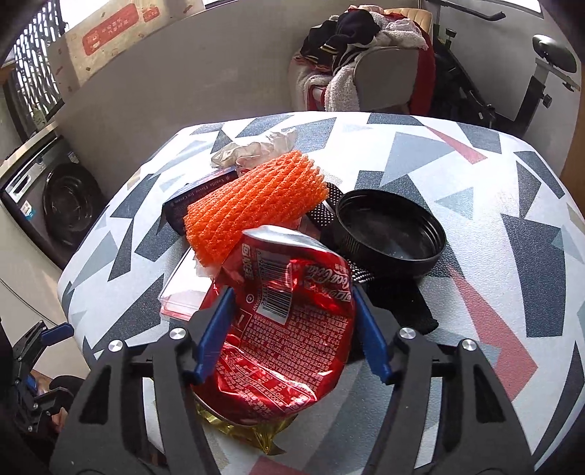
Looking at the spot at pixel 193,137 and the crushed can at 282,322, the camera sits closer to the crushed can at 282,322.
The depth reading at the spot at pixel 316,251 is 9.4cm.
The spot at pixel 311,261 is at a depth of 9.5cm.
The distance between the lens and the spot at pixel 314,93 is 78.9cm.
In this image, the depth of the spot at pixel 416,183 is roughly 22.6cm.
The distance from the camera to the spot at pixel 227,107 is 102.1cm.
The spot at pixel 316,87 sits 76.5cm from the camera.
